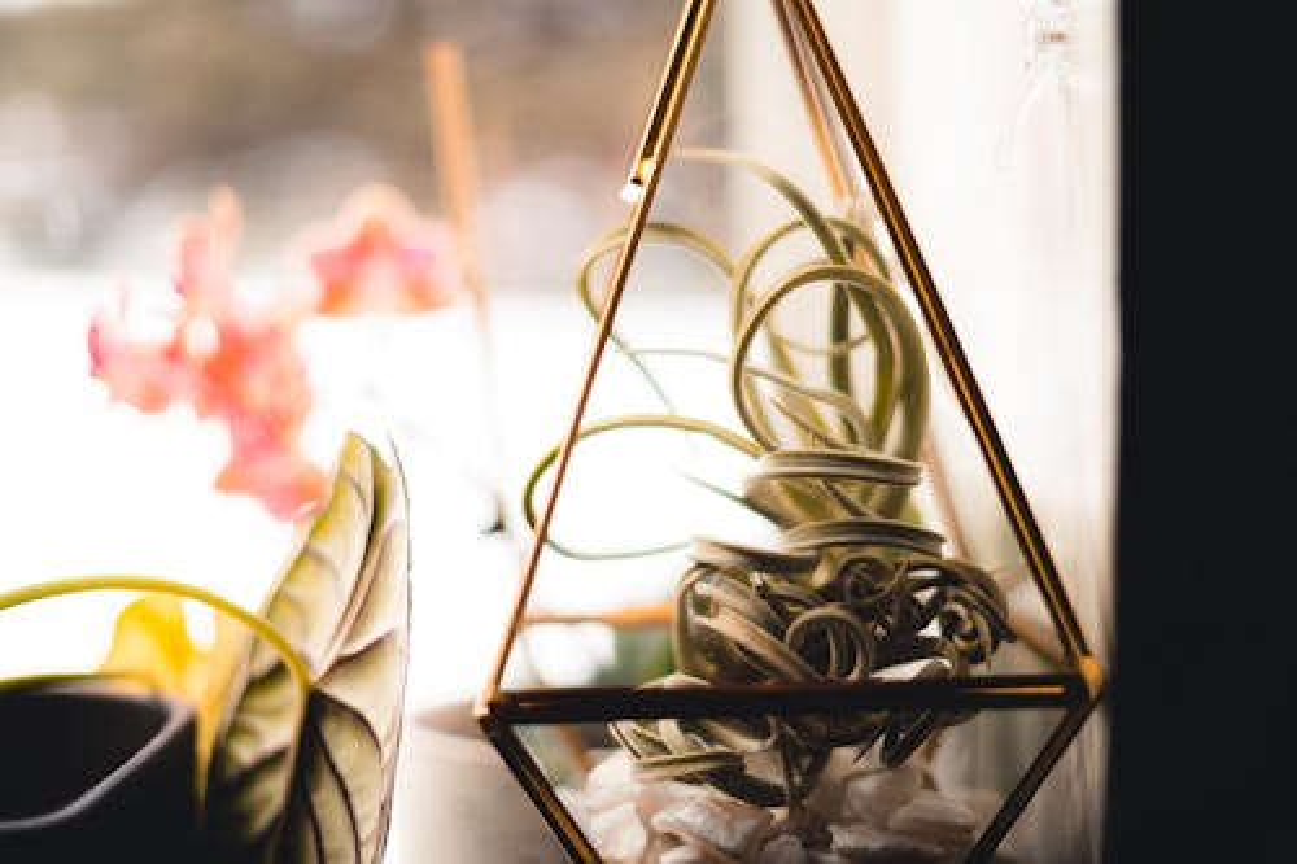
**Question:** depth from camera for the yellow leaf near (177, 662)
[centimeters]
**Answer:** 62.4 centimeters

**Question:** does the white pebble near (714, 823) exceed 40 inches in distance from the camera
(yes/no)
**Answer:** no

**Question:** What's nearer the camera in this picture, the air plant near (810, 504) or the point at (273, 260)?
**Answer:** the air plant near (810, 504)

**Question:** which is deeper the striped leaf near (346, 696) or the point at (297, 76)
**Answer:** the point at (297, 76)

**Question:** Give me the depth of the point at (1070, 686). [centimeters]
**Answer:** 50.8 centimeters

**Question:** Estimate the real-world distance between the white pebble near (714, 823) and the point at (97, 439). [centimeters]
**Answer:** 34.6 centimeters

